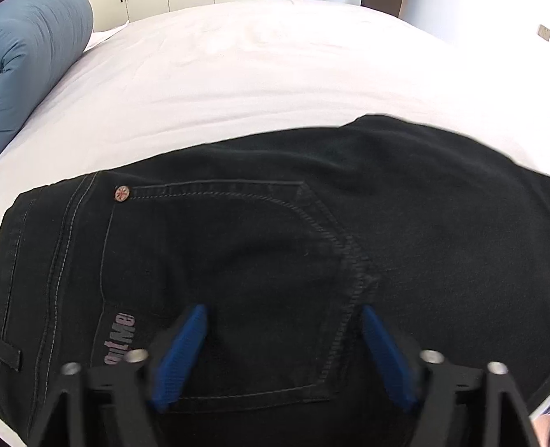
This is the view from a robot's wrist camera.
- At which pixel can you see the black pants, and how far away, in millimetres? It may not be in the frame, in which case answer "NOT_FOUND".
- (427, 240), 138 millimeters
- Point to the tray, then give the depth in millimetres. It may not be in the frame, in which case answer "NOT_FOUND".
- NOT_FOUND
